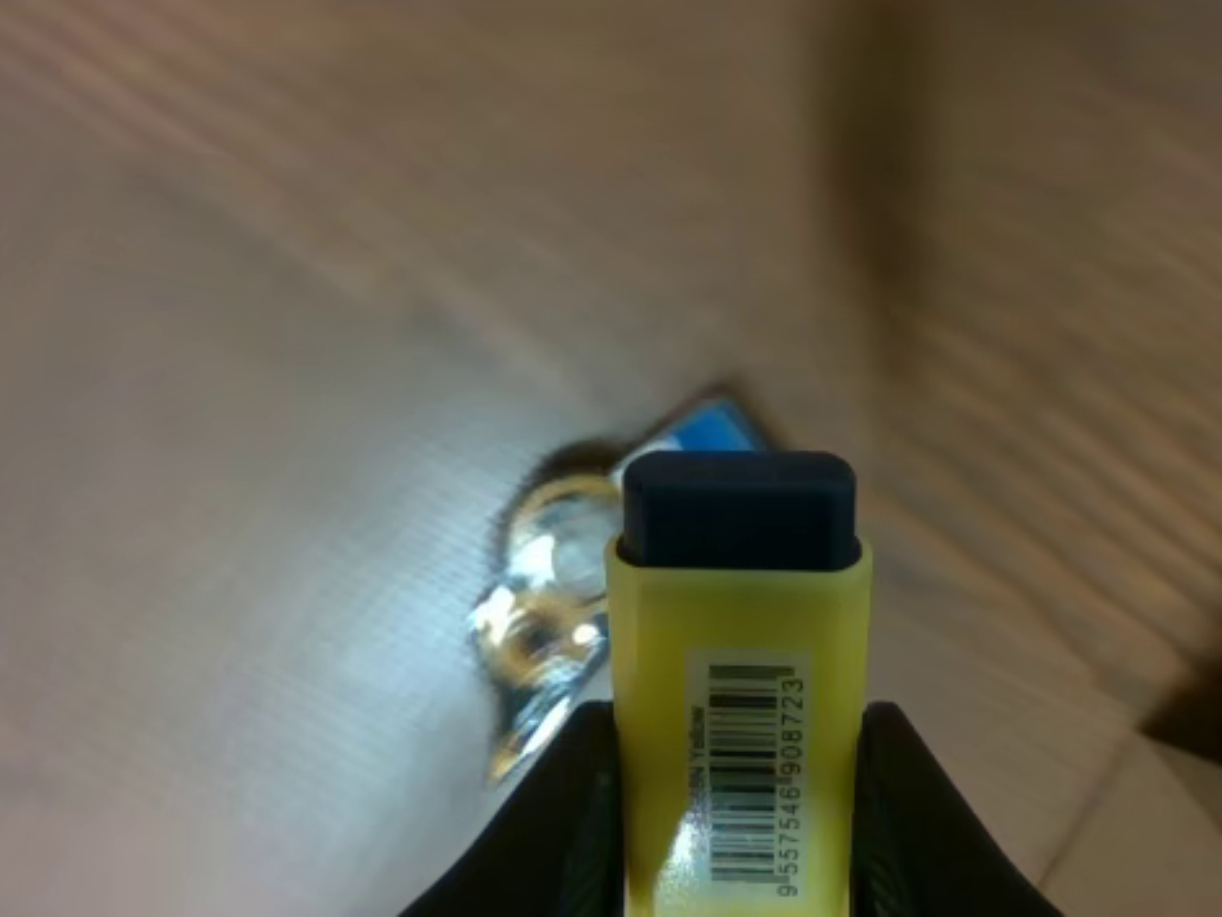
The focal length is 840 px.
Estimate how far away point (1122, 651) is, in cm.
24.8
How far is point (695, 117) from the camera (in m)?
0.21
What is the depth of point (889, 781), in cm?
7.4
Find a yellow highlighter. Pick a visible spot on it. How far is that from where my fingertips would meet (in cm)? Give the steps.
Where the fingertips would meet: pixel (722, 750), depth ~ 9.5 cm
Yellow highlighter: pixel (739, 555), depth ~ 7.8 cm
Ahead = object depth - fingertip depth = 7.8 - 9.5 = -1.7 cm
Right of the fingertips ~ 0.2 cm
Down from the fingertips ~ -2.4 cm
Straight-line distance = sqrt(ahead**2 + right**2 + down**2) = sqrt((-1.7)**2 + 0.2**2 + (-2.4)**2) = 2.9 cm
